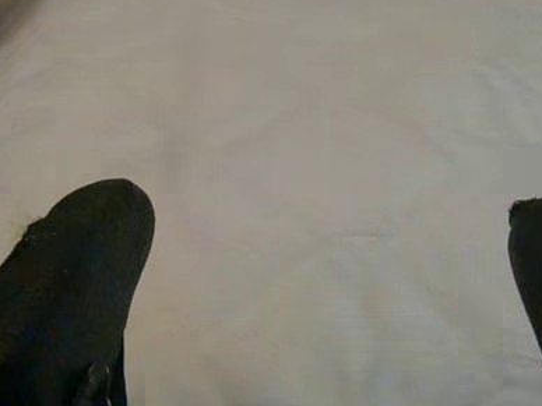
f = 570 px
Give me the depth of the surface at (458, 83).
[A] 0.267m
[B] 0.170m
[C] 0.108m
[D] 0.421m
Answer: D
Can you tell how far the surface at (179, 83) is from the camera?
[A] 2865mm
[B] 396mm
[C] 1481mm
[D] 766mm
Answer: B
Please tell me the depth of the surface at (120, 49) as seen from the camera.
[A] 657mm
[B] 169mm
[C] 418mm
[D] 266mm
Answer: C
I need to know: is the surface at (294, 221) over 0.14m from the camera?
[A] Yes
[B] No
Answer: A
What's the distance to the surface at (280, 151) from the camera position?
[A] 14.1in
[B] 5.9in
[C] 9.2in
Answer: A
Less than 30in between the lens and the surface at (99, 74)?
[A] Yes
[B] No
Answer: A
